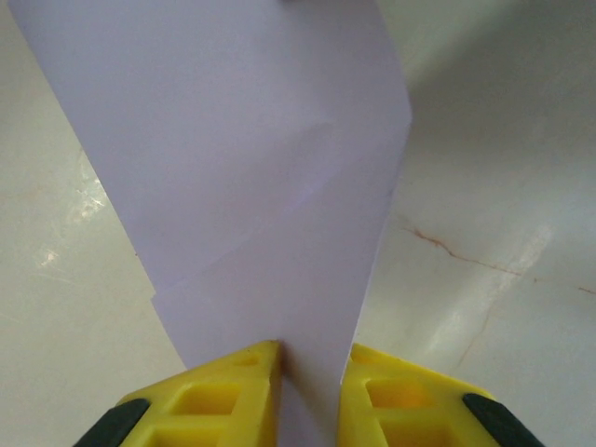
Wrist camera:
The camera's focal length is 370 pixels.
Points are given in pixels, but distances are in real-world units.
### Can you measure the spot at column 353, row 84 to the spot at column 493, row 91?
1.6 inches

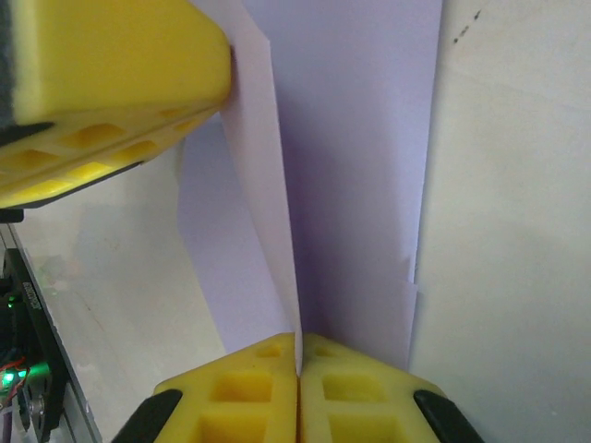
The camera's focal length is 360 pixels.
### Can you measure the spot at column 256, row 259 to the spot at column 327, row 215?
1.2 inches

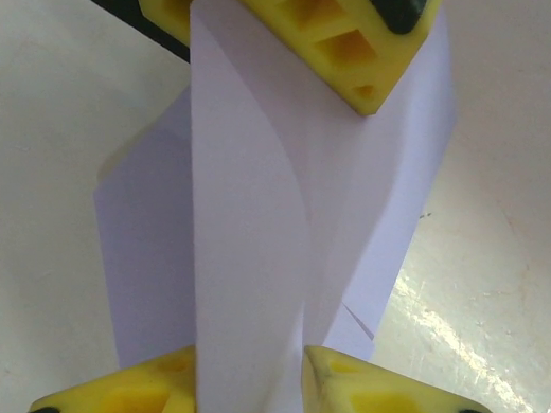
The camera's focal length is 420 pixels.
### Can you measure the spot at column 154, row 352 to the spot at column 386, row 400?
2.6 inches

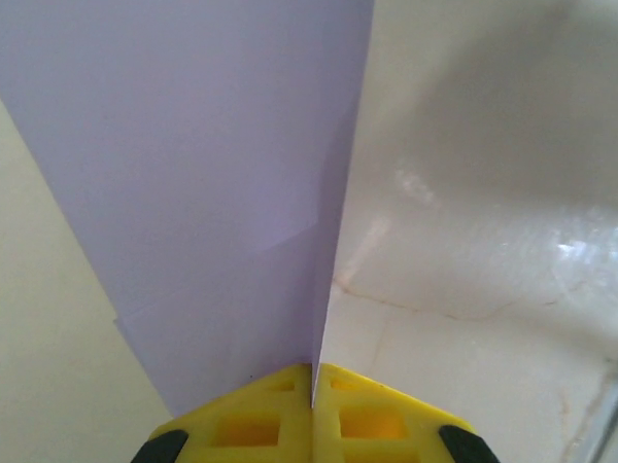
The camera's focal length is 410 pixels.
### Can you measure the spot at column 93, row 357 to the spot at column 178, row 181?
1.7 inches

